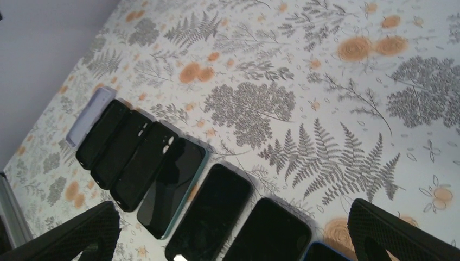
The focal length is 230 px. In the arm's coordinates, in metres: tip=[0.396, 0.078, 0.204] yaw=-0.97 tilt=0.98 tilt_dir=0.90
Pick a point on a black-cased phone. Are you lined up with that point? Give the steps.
Black-cased phone: at (139, 172)
Where the gripper would land, going straight down: (308, 238)
Offset right in the picture: about -0.267 m
Offset up in the picture: about 0.106 m
Picture right, in the arm's axes = (cos(yaw), sin(yaw)) = (cos(-0.97), sin(-0.97)) = (0.565, -0.825)
Picture up, in the arm's axes = (-sin(yaw), cos(yaw)) = (0.825, 0.565)
Move = offset right * picture right + offset up * picture up = -0.267 * (0.565, -0.825) + 0.106 * (0.825, 0.565) = (-0.063, 0.280) m
New position = tip + move = (0.396, 0.078) + (-0.063, 0.280) = (0.333, 0.358) m
Distance to move = sqrt((-0.063)^2 + 0.280^2) = 0.287 m
Lined up (within 0.02 m)? 0.287 >= 0.02, so no
